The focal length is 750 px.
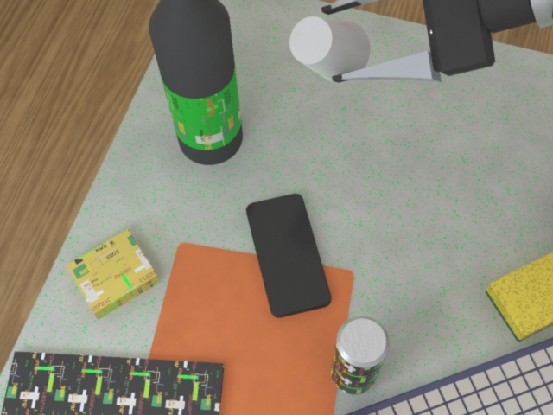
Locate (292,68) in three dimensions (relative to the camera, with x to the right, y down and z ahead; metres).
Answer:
(0.023, -0.196, 1.057)

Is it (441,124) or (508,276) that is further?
(441,124)

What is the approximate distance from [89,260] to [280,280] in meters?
0.234

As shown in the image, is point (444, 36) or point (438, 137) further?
point (438, 137)

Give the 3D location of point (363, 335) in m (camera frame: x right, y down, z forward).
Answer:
(0.087, 0.128, 0.747)

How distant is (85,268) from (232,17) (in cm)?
43.8

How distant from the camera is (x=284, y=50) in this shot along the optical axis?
3.515 feet

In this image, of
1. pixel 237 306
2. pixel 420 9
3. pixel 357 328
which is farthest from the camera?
pixel 420 9

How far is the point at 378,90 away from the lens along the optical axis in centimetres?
103.8

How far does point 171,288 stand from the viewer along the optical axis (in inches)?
36.01

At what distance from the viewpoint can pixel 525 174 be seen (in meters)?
0.976

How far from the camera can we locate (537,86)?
3.400 feet

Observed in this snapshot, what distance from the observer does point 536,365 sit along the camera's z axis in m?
0.853

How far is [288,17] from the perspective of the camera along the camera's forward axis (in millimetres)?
1097

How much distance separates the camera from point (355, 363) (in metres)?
0.737

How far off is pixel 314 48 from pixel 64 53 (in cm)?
130.9

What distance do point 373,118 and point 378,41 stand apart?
13.1cm
